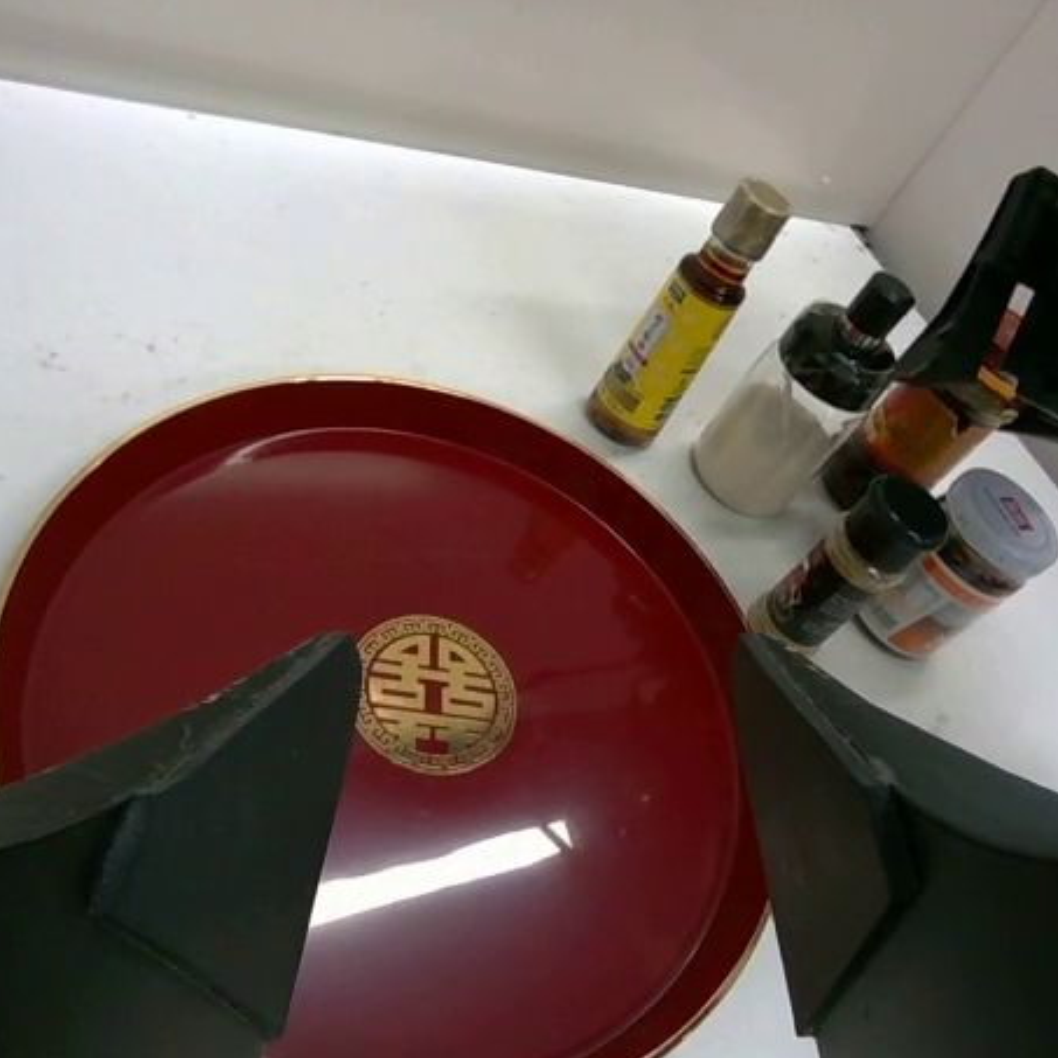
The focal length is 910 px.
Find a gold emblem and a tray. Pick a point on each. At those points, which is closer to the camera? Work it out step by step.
Gold emblem: pixel (440, 690), depth ~ 36.4 cm
Tray: pixel (538, 902), depth ~ 32.8 cm
Compare the depths: 32.8 < 36.4
Answer: tray
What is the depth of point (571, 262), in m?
0.602
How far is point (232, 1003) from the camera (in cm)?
9.7
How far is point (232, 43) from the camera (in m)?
0.545
